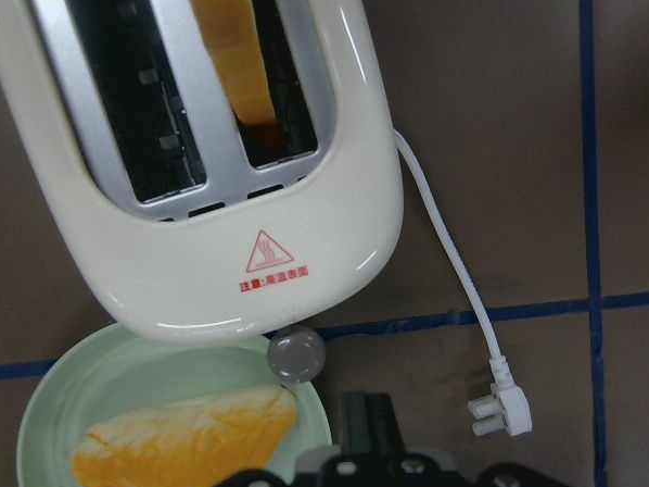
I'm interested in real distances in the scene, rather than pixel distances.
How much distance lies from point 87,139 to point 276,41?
76 millimetres

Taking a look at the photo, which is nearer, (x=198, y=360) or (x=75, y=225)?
(x=75, y=225)

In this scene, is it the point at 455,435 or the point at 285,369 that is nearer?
the point at 285,369

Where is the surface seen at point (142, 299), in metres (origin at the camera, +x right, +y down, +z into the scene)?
(-0.065, 0.020, 0.180)

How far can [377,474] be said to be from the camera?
0.112m

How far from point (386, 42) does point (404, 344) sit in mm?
205

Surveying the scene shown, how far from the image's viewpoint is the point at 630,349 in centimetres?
37.3

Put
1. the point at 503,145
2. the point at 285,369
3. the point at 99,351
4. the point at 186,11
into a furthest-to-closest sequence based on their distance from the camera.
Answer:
the point at 503,145 → the point at 99,351 → the point at 285,369 → the point at 186,11

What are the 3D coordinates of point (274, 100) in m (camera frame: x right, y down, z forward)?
(-0.019, -0.054, 0.190)

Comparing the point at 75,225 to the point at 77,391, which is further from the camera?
the point at 77,391

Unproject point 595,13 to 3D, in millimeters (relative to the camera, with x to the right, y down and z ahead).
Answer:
(187, -158, 345)

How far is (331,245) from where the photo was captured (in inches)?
7.23

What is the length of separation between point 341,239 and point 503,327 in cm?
22.5

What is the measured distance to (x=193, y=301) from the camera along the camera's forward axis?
0.595 feet

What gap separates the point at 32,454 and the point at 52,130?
0.248m

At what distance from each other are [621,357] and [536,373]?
0.066m

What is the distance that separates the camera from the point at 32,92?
0.170m

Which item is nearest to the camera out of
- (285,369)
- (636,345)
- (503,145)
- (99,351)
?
(285,369)

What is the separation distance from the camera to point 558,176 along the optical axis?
35.5cm

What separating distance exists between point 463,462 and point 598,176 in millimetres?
228

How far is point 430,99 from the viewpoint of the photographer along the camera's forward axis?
34.0cm

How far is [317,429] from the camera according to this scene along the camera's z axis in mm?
340

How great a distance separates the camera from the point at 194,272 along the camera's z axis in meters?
0.180
